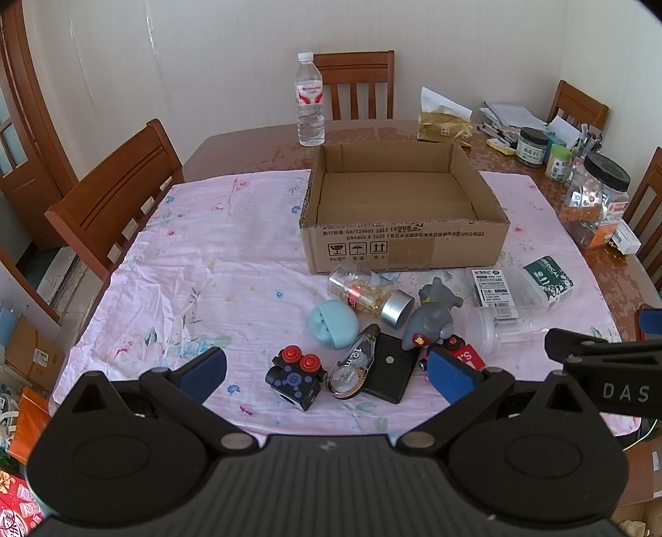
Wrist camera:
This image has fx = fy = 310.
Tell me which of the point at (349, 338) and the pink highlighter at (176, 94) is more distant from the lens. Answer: Not in view.
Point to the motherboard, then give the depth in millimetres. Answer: Not in frame.
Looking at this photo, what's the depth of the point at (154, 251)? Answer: 448 millimeters.
